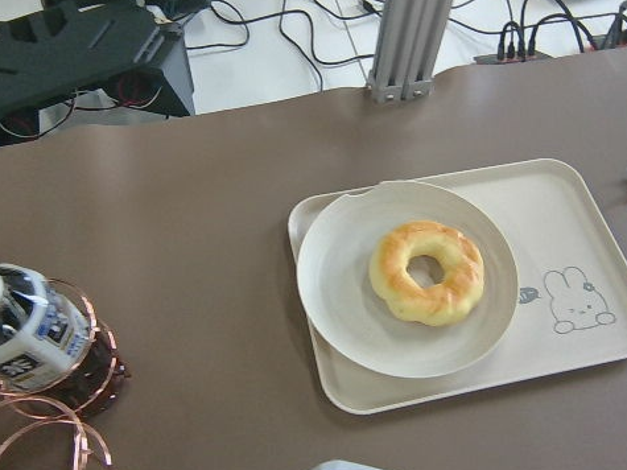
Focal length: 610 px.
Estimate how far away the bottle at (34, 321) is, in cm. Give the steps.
Physical size ≈ 5.9 cm
Edge pixels: (1, 376), (54, 290)
Size in pixels = √((54 - 1)² + (376 - 290)²) = 101 px
Distance = focal length × physical size / size in pixels = 610 × 5.9 / 101 = 35.6 cm
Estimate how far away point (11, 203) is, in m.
0.604
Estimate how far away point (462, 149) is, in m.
0.655
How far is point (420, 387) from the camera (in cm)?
51.8
